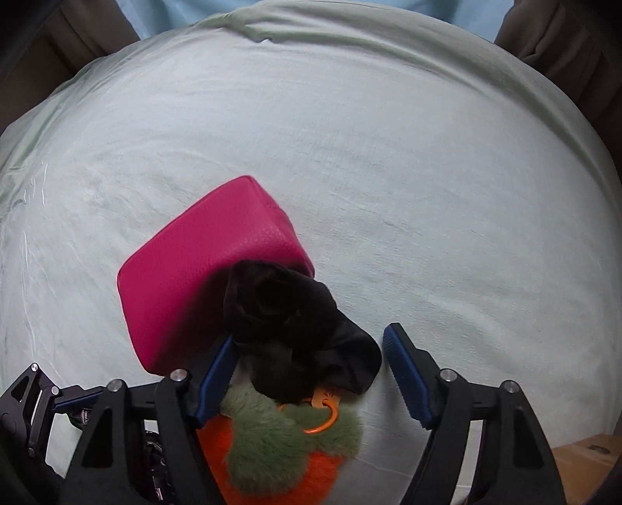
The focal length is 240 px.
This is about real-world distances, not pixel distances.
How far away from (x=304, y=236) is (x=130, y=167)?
0.605ft

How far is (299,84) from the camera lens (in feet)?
0.564

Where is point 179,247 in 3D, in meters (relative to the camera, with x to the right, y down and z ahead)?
(-0.060, -0.008, 0.096)

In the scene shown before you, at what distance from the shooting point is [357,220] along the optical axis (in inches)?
5.39

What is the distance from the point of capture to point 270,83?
0.573 feet

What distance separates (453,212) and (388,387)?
117 mm

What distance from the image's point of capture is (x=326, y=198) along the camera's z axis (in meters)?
0.141

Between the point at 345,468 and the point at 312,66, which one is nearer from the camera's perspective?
the point at 345,468

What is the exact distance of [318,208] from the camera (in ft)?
0.458

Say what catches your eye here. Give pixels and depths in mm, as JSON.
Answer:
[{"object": "pink zip pouch", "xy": [194, 280], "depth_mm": 88}, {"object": "orange furry pompom", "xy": [272, 462], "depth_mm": 60}]

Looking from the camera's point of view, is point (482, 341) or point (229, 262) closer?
point (229, 262)

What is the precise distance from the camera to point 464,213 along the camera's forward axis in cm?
13.5

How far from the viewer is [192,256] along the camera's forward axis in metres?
0.092

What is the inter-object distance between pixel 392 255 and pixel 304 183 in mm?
70

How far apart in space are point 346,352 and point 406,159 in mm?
133

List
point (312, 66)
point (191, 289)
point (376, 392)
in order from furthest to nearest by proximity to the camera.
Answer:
point (312, 66), point (376, 392), point (191, 289)

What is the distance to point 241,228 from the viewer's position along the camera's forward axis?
94 millimetres

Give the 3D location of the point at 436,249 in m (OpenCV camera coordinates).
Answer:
(0.075, -0.010, 0.131)
